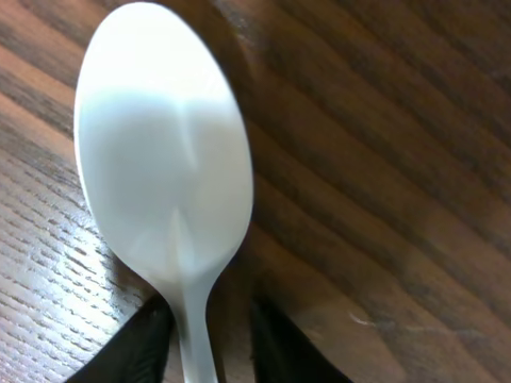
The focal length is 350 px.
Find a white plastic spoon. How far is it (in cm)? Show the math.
Position in the image: (164, 155)
Opposite edges: (90, 206), (252, 179)
Apparent size = sqrt((252 - 90)^2 + (206 - 179)^2) = 164 px
Physical size ≈ 3.8 cm
Depth = focal length * physical size / apparent size = 350 * 3.8 / 164 = 8.1 cm
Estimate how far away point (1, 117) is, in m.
0.083
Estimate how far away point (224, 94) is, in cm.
7.4
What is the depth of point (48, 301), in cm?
9.5
